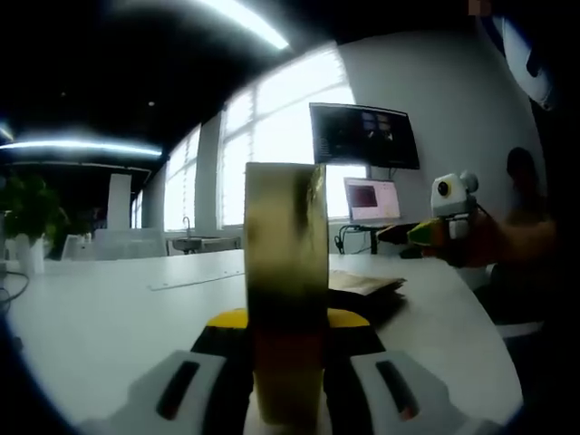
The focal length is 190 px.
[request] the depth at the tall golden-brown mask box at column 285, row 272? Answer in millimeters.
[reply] ~81 millimeters
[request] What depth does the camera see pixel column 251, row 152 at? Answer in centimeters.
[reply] ~224.1 centimeters
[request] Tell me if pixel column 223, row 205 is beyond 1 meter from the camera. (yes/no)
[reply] yes
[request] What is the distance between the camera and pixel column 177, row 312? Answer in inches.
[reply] ~9.8 inches
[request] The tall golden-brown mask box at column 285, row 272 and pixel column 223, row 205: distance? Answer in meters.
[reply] ~2.760 meters
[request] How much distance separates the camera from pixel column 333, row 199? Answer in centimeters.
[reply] ~148.6 centimeters
